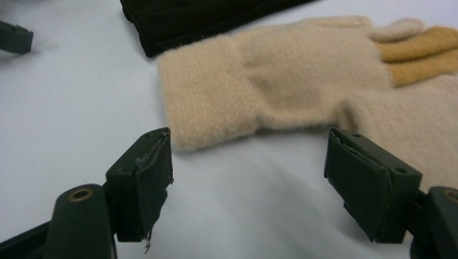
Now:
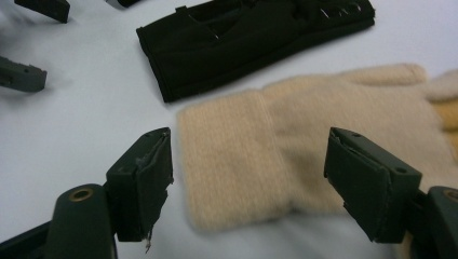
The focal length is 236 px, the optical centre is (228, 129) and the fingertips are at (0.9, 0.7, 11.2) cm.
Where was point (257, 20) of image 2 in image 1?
out of view
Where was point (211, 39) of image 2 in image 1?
[188, 2]
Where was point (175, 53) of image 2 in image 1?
[156, 12]
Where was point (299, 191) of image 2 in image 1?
[265, 108]
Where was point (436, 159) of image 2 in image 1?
[378, 82]
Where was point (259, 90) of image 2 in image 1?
[230, 35]
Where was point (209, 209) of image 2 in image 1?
[187, 127]
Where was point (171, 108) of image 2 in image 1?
[153, 61]
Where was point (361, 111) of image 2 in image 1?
[314, 43]
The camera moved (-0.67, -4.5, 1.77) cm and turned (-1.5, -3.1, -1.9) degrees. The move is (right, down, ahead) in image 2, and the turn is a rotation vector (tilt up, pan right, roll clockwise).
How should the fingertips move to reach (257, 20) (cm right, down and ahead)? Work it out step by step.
Same point in image 1: out of view, so can't triangulate
Depth by eye ≈ 17.9 cm
Right of the camera = (x - centre x) * depth / focal length = (257 - 228) * 17.9 / 236 = 2.2 cm
Down from the camera = (y - centre y) * depth / focal length = (20 - 129) * 17.9 / 236 = -8.3 cm
Offset = (right, down, depth) - fingertips = (2.2, -8.3, 17.9) - (0.9, 0.7, 11.2) = (1.3, -9.0, 6.7) cm
Would closing now pinch that exact spot? no
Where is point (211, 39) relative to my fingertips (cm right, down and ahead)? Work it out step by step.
Same point in image 1: (188, 2)
Lens distortion: small
Without the rotation = (188, 2) rotated by (1.5, 3.1, 1.9) degrees = (205, -6)
Shift in y = -6 - 39 = -45 px
Pixels from centre = -6 - 129 = -135 px
Depth = (focal length * move down - pixels from centre * move ahead) / shift = (236 * (-4.5) - (-135) * 1.77) / (-45) = (-1062 - (-238.95)) / (-45) = -823.05 / (-45) = 18.3 cm
Right of the camera = (x - centre x) * depth / focal length = (211 - 228) * 18.3 / 236 = -1.3 cm
Down from the camera = (y - centre y) * depth / focal length = (39 - 129) * 18.3 / 236 = -7.0 cm
Offset = (right, down, depth) - fingertips = (-1.3, -7.0, 18.3) - (0.9, 0.7, 11.2) = (-2.2, -7.7, 7.1) cm
Would closing now pinch that exact spot? no
